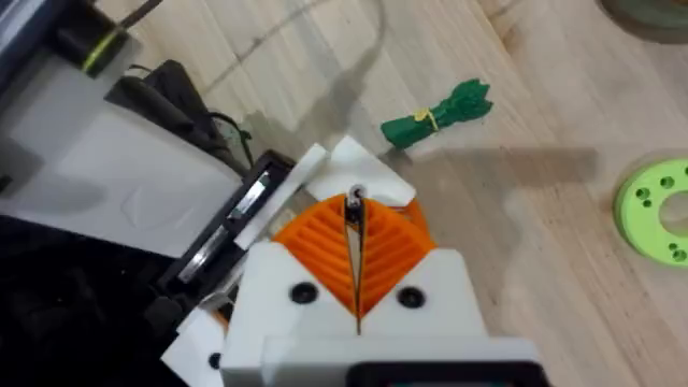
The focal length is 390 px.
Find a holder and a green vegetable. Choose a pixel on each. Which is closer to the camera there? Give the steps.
Holder: at (360, 171), depth ≈ 22.0 cm
Green vegetable: at (441, 113), depth ≈ 35.0 cm
Compare the depths: 22.0 < 35.0
Closer: holder
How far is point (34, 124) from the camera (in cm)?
13.3
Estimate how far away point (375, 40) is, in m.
0.380
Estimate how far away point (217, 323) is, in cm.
23.1
